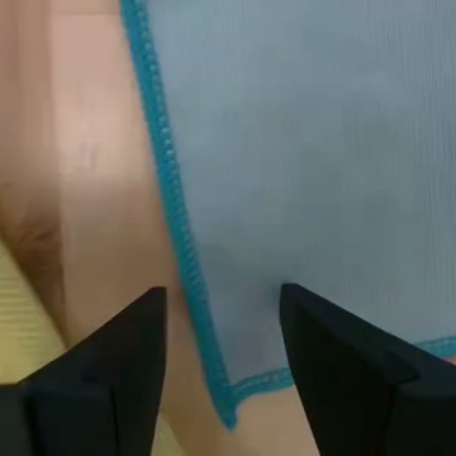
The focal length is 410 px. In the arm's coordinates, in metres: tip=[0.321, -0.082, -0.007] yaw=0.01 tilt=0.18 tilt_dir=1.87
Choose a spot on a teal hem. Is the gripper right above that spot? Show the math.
Teal hem: at (179, 241)
Spot straight below the gripper: (221, 302)
Offset right in the image ≈ -0.011 m
Offset up in the image ≈ 0.017 m
Image right, in the arm's axes = (cos(yaw), sin(yaw)) = (cos(0.01), sin(0.01)) = (1.000, 0.010)
Image up, in the arm's axes = (-sin(yaw), cos(yaw)) = (-0.010, 1.000)
Move = offset right × image right + offset up × image up = -0.011 × (1.000, 0.010) + 0.017 × (-0.010, 1.000) = (-0.011, 0.017) m
New position = tip + move = (0.321, -0.082) + (-0.011, 0.017) = (0.310, -0.065) m
Length of the move = √((-0.011)² + 0.017²) = 0.02025 m
Lined up (within 0.02 m)? 0.02025 ≥ 0.02, so no
